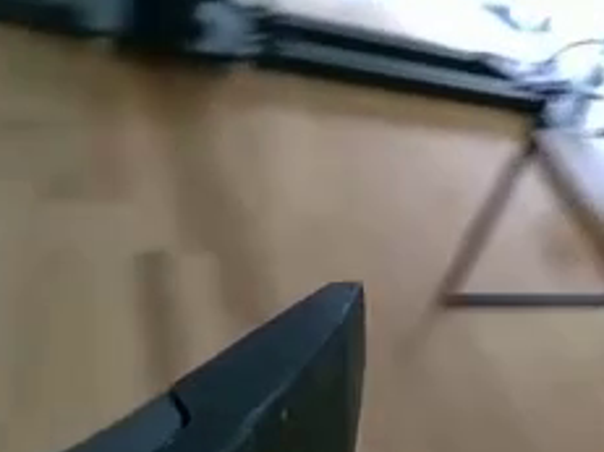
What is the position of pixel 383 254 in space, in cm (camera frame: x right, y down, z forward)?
(5.9, 2.0, 60.5)

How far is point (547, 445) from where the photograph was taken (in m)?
0.514

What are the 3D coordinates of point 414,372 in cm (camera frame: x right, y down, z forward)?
(7.1, 9.1, 52.9)

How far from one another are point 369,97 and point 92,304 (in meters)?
0.354

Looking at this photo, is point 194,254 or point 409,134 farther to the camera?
point 409,134

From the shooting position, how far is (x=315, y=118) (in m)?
0.709

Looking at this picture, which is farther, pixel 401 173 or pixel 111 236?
pixel 401 173

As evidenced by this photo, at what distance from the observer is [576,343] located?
59.5cm

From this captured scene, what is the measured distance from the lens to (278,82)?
73.3 cm

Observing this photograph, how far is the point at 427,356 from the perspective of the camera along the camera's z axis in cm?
54.3

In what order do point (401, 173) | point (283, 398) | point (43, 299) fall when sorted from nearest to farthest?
point (283, 398) < point (43, 299) < point (401, 173)

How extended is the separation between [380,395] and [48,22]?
0.382 meters

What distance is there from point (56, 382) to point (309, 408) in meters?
0.394

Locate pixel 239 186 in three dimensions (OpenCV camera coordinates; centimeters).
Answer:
(-4.0, -2.8, 61.1)

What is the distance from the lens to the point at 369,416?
49.3cm

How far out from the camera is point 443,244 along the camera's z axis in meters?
0.635

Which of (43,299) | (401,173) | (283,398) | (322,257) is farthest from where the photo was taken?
(401,173)

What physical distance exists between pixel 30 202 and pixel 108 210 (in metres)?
0.043

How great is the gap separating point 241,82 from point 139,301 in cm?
26.5

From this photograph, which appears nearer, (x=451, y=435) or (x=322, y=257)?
(x=451, y=435)

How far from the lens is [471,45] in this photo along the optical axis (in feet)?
2.904

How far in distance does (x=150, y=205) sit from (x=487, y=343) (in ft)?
0.781

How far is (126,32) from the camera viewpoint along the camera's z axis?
0.690 metres
